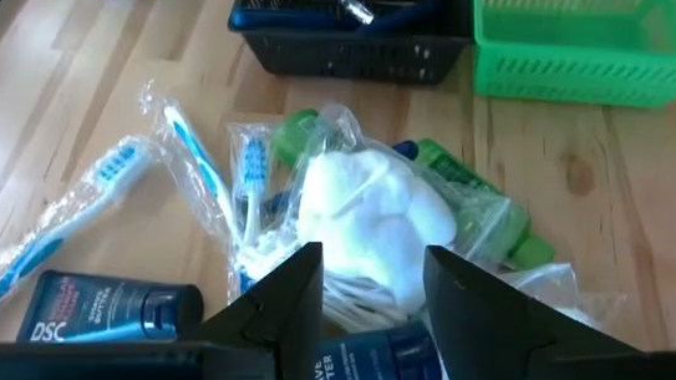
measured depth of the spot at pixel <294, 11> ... 0.273 m.
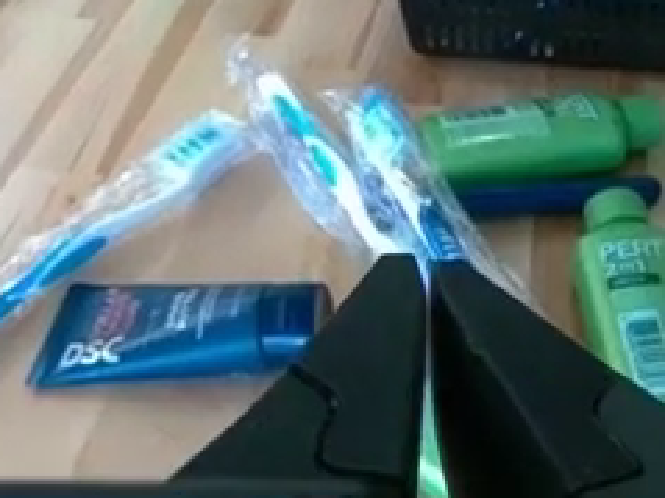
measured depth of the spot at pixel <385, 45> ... 0.440 m.
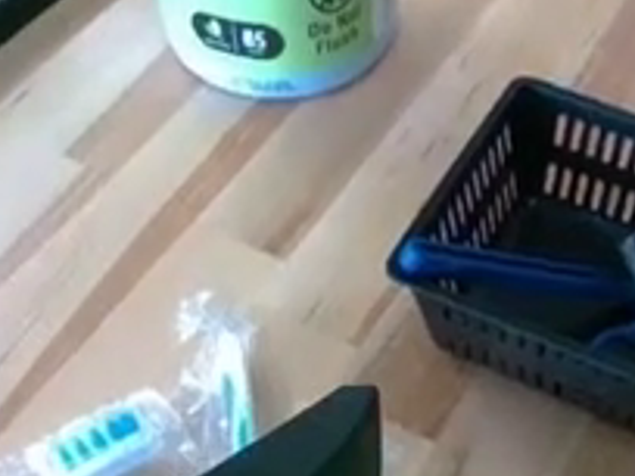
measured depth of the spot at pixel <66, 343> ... 0.390 m.
